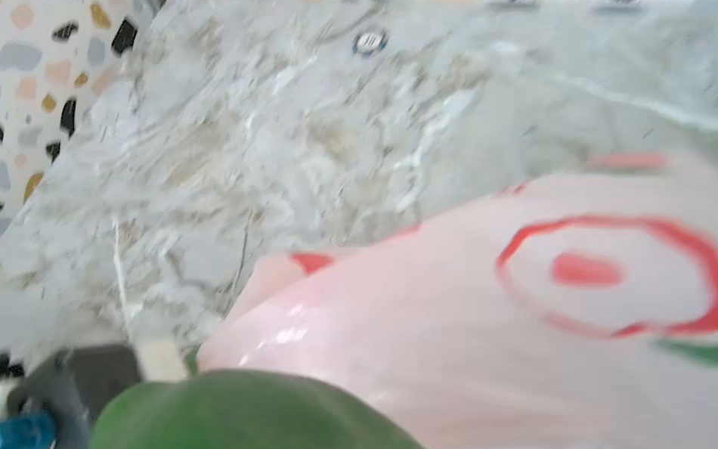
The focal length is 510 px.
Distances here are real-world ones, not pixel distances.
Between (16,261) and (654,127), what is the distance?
0.664 m

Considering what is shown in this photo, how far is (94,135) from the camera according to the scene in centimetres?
64.0

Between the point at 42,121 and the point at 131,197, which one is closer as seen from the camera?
the point at 131,197

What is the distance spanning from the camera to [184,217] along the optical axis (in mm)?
530

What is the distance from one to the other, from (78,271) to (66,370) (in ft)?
1.527

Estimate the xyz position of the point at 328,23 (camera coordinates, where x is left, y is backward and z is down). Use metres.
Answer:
(0.042, -0.640, -0.223)

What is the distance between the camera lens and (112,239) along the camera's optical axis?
1.767ft

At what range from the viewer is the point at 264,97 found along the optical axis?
1.962ft

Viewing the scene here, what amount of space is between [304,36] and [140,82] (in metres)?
0.231

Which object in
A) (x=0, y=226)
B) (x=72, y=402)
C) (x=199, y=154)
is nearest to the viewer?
(x=72, y=402)

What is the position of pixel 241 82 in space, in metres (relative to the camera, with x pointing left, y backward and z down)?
(0.146, -0.621, -0.158)

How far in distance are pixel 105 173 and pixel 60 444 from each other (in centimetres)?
54.0

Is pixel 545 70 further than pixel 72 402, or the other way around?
pixel 545 70

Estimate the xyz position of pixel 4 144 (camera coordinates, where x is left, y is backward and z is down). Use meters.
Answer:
(0.479, -0.637, -0.101)

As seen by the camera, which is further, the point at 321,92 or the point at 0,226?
the point at 0,226

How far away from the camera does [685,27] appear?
1.686 feet

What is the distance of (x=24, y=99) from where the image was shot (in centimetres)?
65.3

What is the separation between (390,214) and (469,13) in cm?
24.8

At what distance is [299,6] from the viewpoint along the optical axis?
0.671 meters

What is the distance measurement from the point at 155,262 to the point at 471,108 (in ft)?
1.136

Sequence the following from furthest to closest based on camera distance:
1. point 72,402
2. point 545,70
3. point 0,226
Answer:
point 0,226, point 545,70, point 72,402

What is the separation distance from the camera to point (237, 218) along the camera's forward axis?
514mm

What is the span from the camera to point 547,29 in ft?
1.808
